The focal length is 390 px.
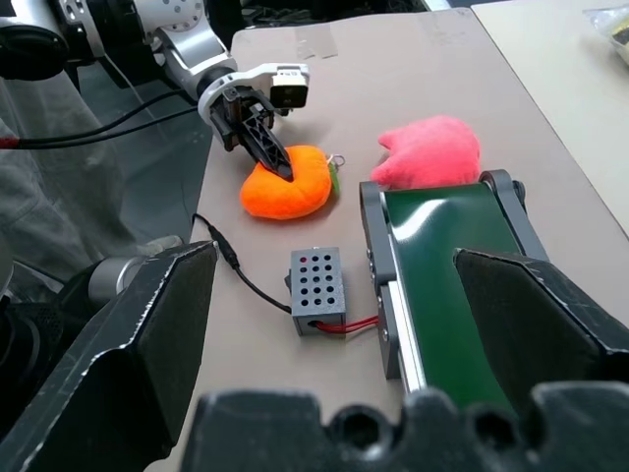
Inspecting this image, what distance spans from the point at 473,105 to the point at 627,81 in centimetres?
19.6

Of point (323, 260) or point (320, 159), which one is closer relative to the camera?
point (323, 260)

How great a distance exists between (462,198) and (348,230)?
10.8 cm

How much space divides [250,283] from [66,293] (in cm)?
24.5

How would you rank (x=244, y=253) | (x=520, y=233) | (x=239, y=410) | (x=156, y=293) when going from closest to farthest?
(x=239, y=410) < (x=156, y=293) < (x=520, y=233) < (x=244, y=253)

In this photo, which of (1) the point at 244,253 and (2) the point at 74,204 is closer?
(1) the point at 244,253

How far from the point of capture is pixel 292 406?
0.154ft

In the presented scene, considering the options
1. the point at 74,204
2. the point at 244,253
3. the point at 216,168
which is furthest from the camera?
the point at 74,204

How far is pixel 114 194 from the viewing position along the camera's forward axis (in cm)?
93.1

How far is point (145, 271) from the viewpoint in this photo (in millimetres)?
73

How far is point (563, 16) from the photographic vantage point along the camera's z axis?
59.3 centimetres

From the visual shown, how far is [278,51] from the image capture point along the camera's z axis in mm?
583

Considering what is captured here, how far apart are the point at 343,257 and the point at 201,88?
0.747 ft

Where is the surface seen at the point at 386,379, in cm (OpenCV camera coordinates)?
(5.7, 10.4, 27.8)

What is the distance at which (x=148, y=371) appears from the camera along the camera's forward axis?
0.060m

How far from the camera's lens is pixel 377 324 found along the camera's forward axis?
304 mm

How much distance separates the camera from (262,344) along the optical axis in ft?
0.987

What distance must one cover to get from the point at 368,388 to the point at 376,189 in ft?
0.486

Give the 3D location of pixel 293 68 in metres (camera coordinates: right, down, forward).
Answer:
(-0.015, -0.174, 0.410)

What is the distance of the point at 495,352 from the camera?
85 millimetres

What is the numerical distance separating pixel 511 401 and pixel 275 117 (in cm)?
45.3

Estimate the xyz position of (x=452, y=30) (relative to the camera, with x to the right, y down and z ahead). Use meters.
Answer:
(0.223, -0.311, 0.591)
